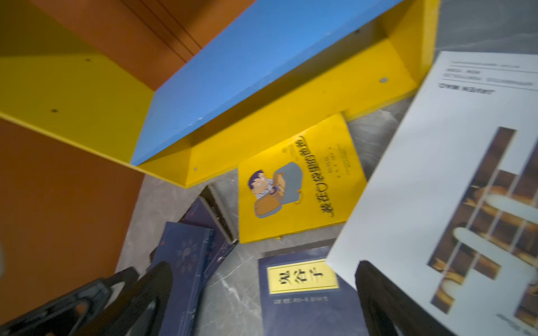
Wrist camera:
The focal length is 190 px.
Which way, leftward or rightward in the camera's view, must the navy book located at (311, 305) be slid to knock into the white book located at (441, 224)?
Rightward
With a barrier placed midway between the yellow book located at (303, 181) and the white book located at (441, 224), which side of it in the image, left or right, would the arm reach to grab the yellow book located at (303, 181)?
Left
